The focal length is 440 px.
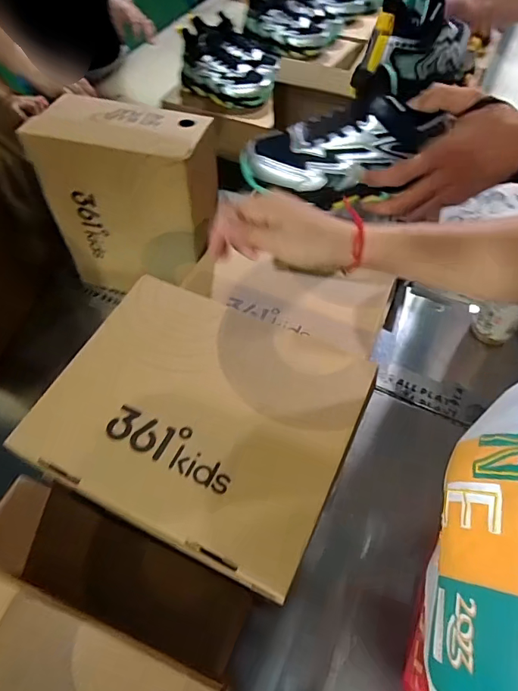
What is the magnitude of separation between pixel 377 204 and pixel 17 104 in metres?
0.858

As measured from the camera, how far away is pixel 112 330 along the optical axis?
1.597 feet

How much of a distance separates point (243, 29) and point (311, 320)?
102.5 cm

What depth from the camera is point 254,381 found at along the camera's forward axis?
456mm

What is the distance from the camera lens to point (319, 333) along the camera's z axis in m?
0.628

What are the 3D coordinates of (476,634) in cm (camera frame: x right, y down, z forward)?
(10.8, 14.4, 22.0)

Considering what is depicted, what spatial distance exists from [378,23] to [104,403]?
53.8 centimetres

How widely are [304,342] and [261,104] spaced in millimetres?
795

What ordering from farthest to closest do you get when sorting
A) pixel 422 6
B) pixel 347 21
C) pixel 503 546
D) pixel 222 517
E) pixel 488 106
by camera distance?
pixel 347 21 → pixel 422 6 → pixel 488 106 → pixel 222 517 → pixel 503 546

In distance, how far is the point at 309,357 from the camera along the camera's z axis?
1.545 feet

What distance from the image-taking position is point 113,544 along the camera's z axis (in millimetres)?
505

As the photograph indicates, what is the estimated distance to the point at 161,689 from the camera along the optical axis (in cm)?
31.8

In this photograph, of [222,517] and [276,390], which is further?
[276,390]

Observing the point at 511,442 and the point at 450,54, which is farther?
the point at 450,54

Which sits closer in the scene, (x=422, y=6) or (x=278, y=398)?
(x=278, y=398)

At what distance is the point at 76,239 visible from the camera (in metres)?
0.749

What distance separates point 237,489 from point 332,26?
130.3 cm

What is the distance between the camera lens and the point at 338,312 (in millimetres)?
646

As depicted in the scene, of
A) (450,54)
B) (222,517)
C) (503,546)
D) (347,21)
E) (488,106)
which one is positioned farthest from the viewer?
(347,21)

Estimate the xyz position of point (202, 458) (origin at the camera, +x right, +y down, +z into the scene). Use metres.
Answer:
(-0.053, 0.105, 0.413)

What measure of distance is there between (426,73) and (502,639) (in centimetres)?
63.7

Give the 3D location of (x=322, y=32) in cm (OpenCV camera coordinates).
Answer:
(17.1, -83.6, 118.5)

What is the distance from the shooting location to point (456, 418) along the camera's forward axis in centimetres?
68.7
